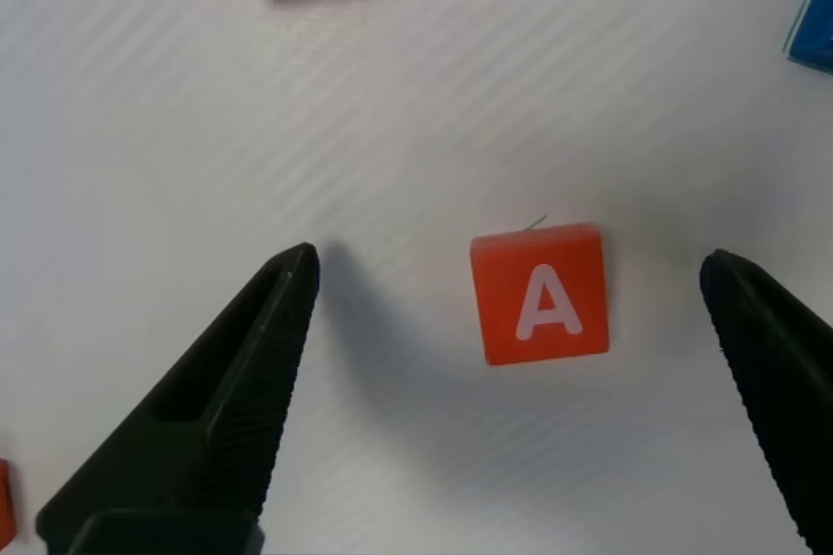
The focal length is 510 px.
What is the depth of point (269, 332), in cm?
9.3
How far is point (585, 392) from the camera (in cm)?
14.1
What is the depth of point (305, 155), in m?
0.125
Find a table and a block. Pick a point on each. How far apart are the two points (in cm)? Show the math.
Table: at (160, 127), depth ≈ 12.4 cm
Block: at (542, 298), depth ≈ 11.8 cm
Gap in the image plane ≈ 10.2 cm
Depth gap = 12.4 - 11.8 = 0.6 cm
Straight-line distance = √(gap in the image plane² + depth gap²) = √(10.2² + 0.6²) = 10.2 cm
